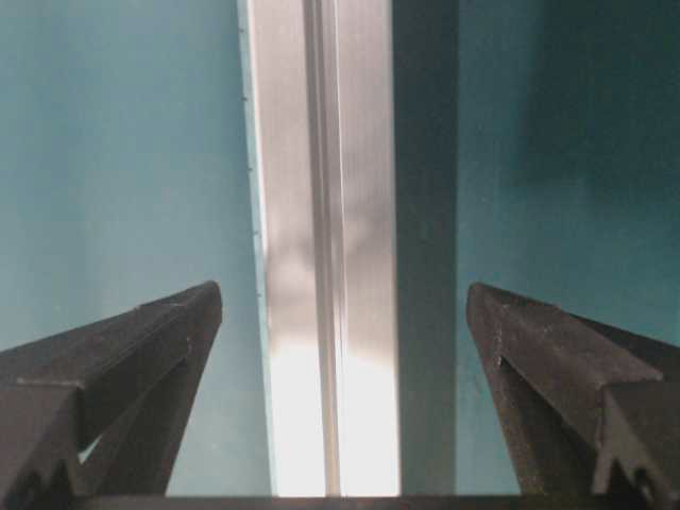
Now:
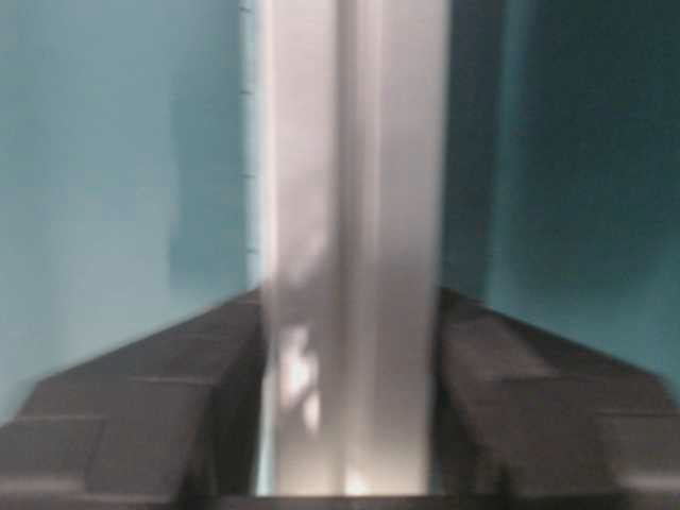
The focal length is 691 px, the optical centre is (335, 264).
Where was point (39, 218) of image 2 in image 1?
[74, 209]
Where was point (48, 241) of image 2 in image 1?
[81, 229]
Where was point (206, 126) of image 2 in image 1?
[214, 127]
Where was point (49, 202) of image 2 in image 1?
[82, 195]
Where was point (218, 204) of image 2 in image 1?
[226, 193]
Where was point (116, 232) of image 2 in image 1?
[139, 219]
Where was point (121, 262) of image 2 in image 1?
[144, 246]
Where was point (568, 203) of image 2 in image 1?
[528, 186]
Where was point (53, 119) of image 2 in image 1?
[84, 124]
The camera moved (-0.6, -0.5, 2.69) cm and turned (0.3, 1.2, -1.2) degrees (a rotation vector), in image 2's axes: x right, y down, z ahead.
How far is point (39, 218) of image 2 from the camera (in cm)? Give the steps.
Same point in image 1: (74, 209)
Lens distortion: small
With the camera's turn undone = (74, 209) rotated by (-0.3, -1.2, 1.2) degrees = (59, 207)
Shift in x = 59 − 39 = 20 px
Pixels from centre = 59 − 335 = -276 px
Depth = (focal length × move right − pixels from centre × move ahead) / shift = (691 × (-0.6) − (-276) × 2.69) / 20 = (-414.6 − (-742.44)) / 20 = 327.84 / 20 = 16.4 cm
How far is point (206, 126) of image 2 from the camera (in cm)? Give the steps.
Same point in image 1: (214, 127)
Lens distortion: small
With the camera's turn undone = (214, 127) rotated by (-0.3, -1.2, 1.2) degrees = (202, 128)
Shift in x = 202 − 206 = -4 px, too small to triangulate
Depth by eye ≈ 16.2 cm
